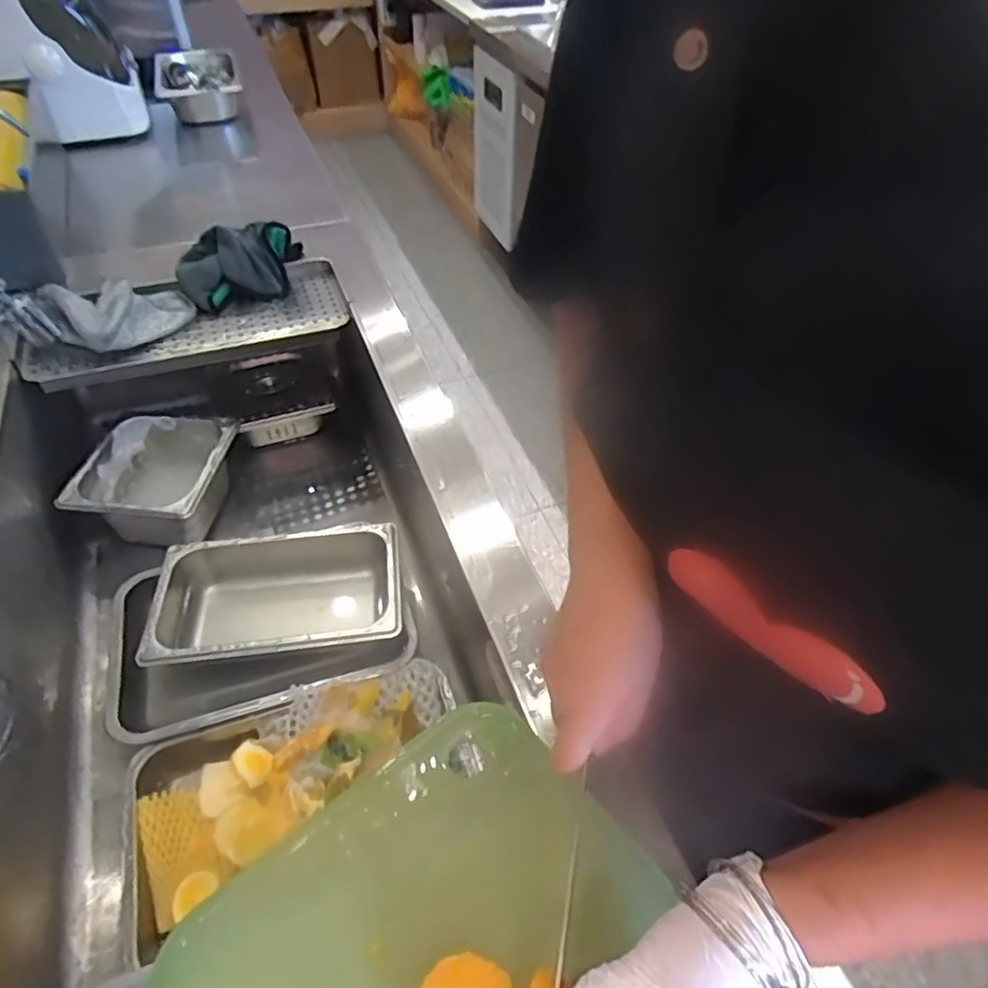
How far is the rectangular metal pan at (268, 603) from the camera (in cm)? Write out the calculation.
Endpoints: (150, 608), (401, 580)
True size ~ 28.0 cm
Size in the image = sqrt((401 - 150)**2 + (608 - 580)**2) = 253 px
Focal length ~ 650 px
Depth = focal length * true size / size in the image = 650 * 28.0 / 253 = 71.9 cm
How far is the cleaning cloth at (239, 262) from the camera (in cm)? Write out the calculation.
Endpoints: (176, 278), (303, 250)
True size ~ 17.9 cm
Size in the image = sqrt((303 - 176)**2 + (278 - 250)**2) = 130 px
Depth = focal length * true size / size in the image = 650 * 17.9 / 130 = 89.5 cm
